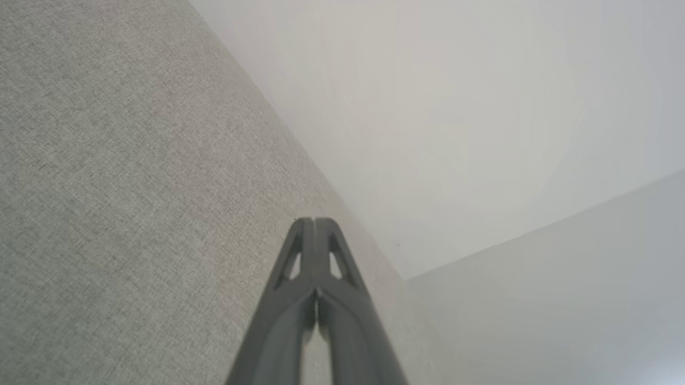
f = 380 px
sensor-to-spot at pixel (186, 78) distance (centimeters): 30.2
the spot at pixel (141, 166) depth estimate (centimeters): 21.5
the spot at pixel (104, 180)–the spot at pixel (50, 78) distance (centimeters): 6.5
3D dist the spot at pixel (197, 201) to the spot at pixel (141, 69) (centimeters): 10.7
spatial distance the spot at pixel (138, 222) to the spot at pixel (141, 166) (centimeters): 3.8
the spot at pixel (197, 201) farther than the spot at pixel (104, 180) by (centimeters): 5.0
